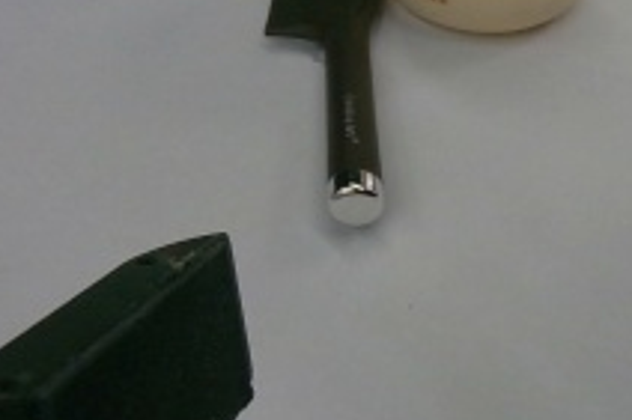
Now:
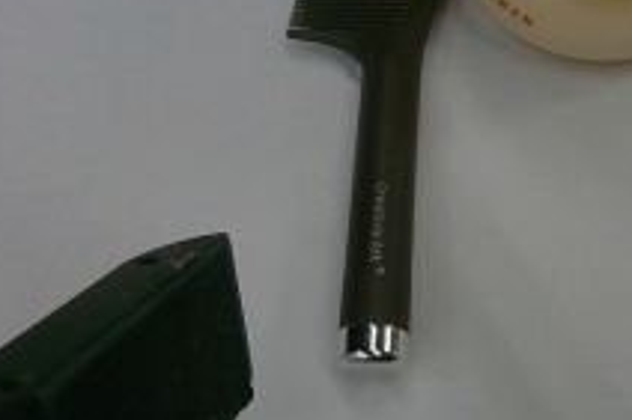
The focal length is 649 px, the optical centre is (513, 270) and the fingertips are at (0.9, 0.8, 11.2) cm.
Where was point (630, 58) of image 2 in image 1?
[527, 27]
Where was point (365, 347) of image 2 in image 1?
[350, 184]
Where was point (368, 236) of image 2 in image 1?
[343, 122]
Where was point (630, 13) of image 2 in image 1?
out of view
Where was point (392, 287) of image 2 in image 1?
[366, 151]
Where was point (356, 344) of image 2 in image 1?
[342, 183]
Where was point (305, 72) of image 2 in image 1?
[281, 58]
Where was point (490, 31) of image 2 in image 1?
[418, 26]
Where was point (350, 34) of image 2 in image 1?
[312, 26]
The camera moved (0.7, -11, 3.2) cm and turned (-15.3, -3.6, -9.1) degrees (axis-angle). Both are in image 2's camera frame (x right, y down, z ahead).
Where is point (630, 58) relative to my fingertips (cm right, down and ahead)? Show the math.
Same point in image 1: (527, 27)
Lens distortion: small
Corrected for the turn = (527, 27) rotated by (15.3, 3.6, 9.1) degrees = (633, -190)
Disparity in y = -190 − 58 = -248 px
Pixels from centre = -190 − 270 = -460 px
Depth = (focal length × move down − pixels from centre × move ahead) ÷ disparity = (649 × (-11) − (-460) × 3.2) ÷ (-248) = (-7139 − (-1472)) ÷ (-248) = -5667 ÷ (-248) = 22.9 cm
Right of the camera = (x − centre x) × depth ÷ focal length = (630 − 513) × 22.9 ÷ 649 = 4.1 cm
Down from the camera = (y − centre y) × depth ÷ focal length = (58 − 270) × 22.9 ÷ 649 = -7.5 cm
Offset = (right, down, depth) − fingertips = (4.1, -7.5, 22.9) − (0.9, 0.8, 11.2) = (3.2, -8.3, 11.7) cm
Would the fingertips close on that exact spot? no
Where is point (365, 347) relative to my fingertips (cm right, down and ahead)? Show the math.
Same point in image 1: (350, 184)
Lens distortion: small
Corrected for the turn = (350, 184) rotated by (15.3, 3.6, 9.1) degrees = (413, -24)
Disparity in y = -24 − 347 = -371 px
Pixels from centre = -24 − 270 = -294 px
Depth = (focal length × move down − pixels from centre × move ahead) ÷ disparity = (649 × (-11) − (-294) × 3.2) ÷ (-371) = (-7139 − (-940.8)) ÷ (-371) = -6198.2 ÷ (-371) = 16.7 cm
Right of the camera = (x − centre x) × depth ÷ focal length = (365 − 513) × 16.7 ÷ 649 = -3.8 cm
Down from the camera = (y − centre y) × depth ÷ focal length = (347 − 270) × 16.7 ÷ 649 = 2.0 cm
Offset = (right, down, depth) − fingertips = (-3.8, 2.0, 16.7) − (0.9, 0.8, 11.2) = (-4.7, 1.2, 5.5) cm
Would the fingertips close on that exact spot? no
